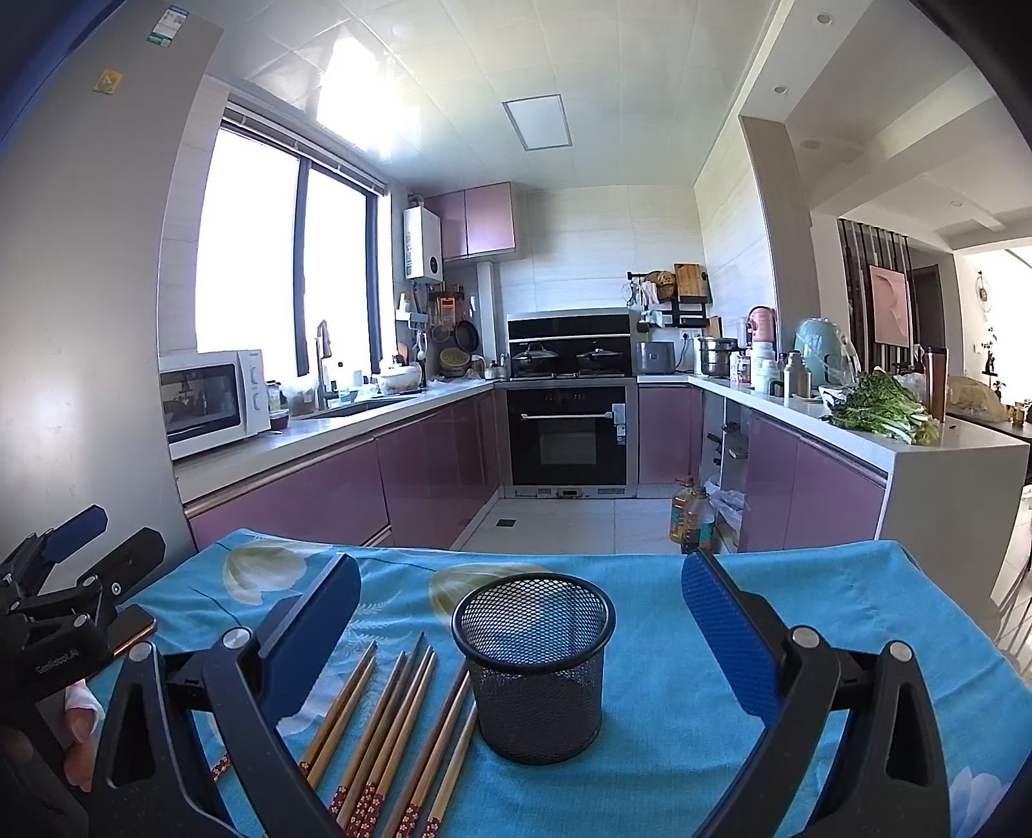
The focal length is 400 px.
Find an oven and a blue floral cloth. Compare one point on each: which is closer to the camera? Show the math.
Oven: pixel (571, 428), depth ≈ 247.4 cm
Blue floral cloth: pixel (675, 737), depth ≈ 18.6 cm
Depths: 18.6 < 247.4
Answer: blue floral cloth
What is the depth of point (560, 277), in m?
2.778
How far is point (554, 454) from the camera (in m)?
2.541
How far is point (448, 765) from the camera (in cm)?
18.2
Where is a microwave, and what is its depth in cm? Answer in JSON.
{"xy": [213, 394], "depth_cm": 77.3}
